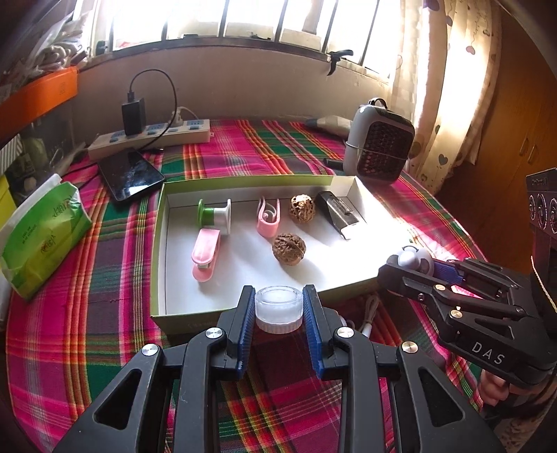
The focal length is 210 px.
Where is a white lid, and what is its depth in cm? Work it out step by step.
Position in the image: (279, 309)
Opposite edges: (279, 285), (279, 334)
Apparent span = 334 − 285 = 49 px
Actual span ≈ 2.7 cm
Distance from the camera = focal length × actual span / apparent span = 210 × 2.7 / 49 = 11.6 cm
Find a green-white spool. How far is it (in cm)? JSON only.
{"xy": [216, 216], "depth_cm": 19.3}
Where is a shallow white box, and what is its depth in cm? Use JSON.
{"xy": [158, 244], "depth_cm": 16.1}
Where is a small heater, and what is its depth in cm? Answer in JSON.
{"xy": [379, 153], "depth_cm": 29.6}
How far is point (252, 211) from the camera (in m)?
0.240
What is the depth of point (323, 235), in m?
0.235
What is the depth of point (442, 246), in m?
0.270
